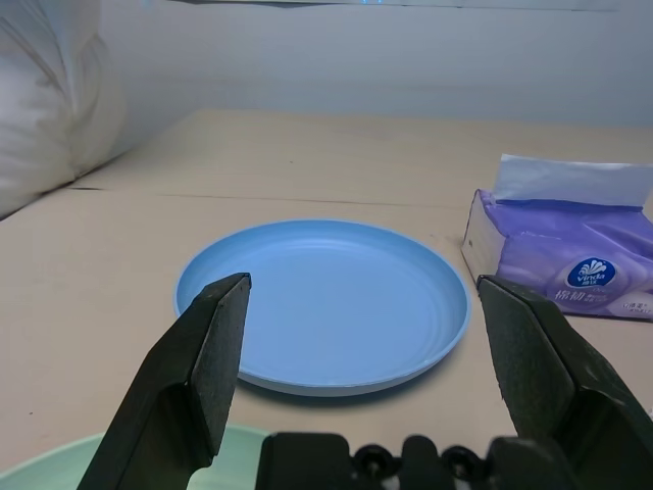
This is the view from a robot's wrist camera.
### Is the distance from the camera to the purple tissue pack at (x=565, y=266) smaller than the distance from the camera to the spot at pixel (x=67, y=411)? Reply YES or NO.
NO

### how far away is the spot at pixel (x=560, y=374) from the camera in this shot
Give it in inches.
I'd estimate 3 inches.

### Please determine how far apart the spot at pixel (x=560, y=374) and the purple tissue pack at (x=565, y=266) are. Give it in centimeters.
Straight line: 21 centimeters.

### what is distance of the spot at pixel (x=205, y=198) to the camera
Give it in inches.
18 inches.

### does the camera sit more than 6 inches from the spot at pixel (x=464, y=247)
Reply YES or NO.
YES

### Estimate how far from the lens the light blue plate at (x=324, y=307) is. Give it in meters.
Maybe 0.27 meters.

